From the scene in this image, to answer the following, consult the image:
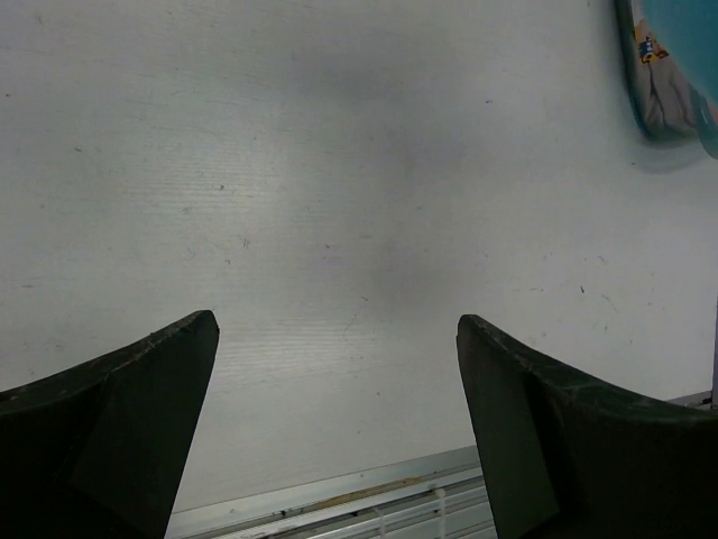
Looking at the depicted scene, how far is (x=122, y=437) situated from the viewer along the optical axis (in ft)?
0.301

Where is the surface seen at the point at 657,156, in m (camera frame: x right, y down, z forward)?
(0.377, -0.143, 0.534)

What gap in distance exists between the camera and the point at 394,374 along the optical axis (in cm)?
39.8

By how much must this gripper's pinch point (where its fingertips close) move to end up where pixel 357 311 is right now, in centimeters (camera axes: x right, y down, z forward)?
(1.1, 1.6, 23.0)

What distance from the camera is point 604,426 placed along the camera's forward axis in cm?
6.3

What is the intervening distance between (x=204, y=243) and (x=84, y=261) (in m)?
0.079

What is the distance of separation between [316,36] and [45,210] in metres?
0.234

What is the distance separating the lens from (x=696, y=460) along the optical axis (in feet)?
0.163

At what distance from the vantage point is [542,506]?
83mm

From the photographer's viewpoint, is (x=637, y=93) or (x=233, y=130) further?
(x=637, y=93)

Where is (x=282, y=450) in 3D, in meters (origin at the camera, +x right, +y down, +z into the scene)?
(-0.056, 0.145, 0.360)

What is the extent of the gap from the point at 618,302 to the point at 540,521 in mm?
519

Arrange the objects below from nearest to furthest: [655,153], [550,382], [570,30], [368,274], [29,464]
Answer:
[29,464] → [550,382] → [368,274] → [570,30] → [655,153]

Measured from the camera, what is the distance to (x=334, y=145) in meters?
0.360

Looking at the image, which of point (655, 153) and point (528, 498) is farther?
point (655, 153)

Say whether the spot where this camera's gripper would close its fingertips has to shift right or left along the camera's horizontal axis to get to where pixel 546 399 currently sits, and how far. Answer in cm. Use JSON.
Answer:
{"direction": "right", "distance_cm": 4.2}

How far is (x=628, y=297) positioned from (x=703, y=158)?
225 millimetres

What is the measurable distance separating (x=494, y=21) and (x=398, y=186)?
0.192 metres

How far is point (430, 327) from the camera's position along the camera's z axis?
41.1 cm

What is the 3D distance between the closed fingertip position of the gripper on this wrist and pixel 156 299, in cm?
21.1

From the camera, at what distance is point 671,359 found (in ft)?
1.869

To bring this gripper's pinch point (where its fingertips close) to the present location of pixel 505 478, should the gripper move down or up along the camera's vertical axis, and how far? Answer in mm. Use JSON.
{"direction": "down", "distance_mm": 32}

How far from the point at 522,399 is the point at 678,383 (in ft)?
2.107

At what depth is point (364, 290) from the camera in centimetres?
38.1

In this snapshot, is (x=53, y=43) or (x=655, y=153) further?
(x=655, y=153)

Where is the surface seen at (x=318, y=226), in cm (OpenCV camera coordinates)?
(-2.6, -3.9, 35.9)

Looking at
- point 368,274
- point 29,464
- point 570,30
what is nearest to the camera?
point 29,464
